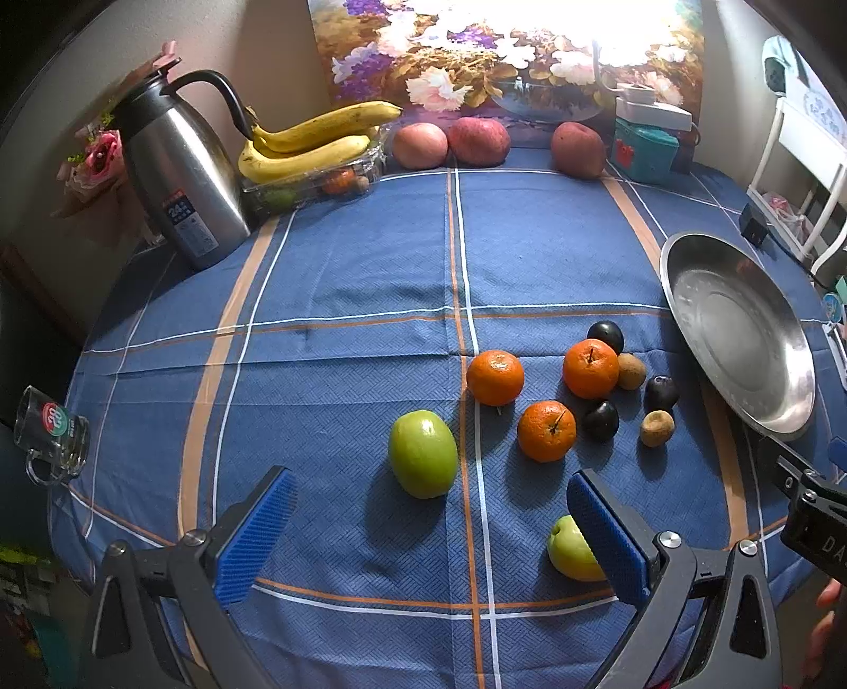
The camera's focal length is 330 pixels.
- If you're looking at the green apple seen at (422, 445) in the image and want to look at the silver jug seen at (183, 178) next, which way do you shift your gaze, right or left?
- Left.
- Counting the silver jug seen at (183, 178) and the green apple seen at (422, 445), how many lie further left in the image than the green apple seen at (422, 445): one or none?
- One.
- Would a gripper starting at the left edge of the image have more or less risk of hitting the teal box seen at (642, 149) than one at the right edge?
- Less.
